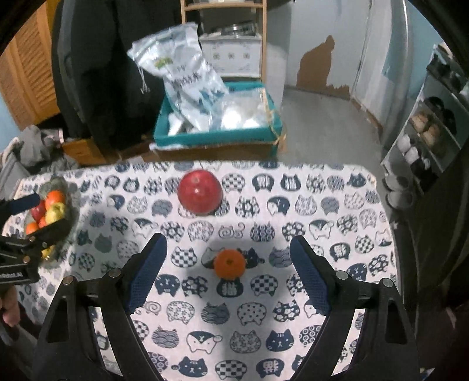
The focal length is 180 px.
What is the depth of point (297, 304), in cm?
21.5
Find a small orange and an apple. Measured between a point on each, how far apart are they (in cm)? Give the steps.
Small orange: at (230, 262), depth: about 23.0 cm
Apple: at (199, 191), depth: about 26.2 cm
Offset across the image: about 10.6 cm
Depth offset = 26.2 - 23.0 = 3.2 cm
Straight-line distance = sqrt(offset across the image^2 + depth offset^2) = sqrt(10.6^2 + 3.2^2) = 11.1 cm
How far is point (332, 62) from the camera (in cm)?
105.6
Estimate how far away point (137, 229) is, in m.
0.285
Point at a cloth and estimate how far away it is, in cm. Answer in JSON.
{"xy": [253, 327], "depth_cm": 19.9}
